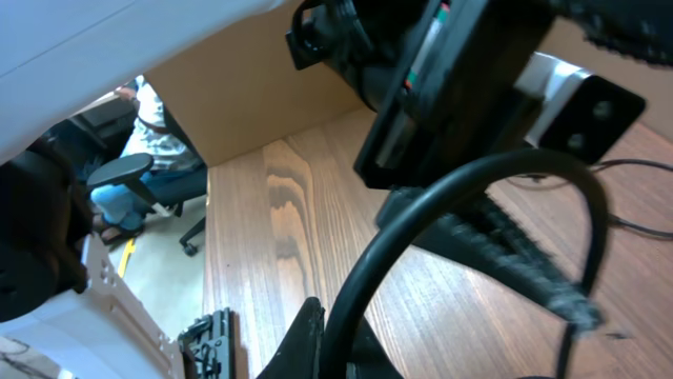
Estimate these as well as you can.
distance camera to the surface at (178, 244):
1832 mm
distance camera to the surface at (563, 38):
659 mm
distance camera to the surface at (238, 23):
622 mm
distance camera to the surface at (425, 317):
460 mm
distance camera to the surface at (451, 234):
128 mm
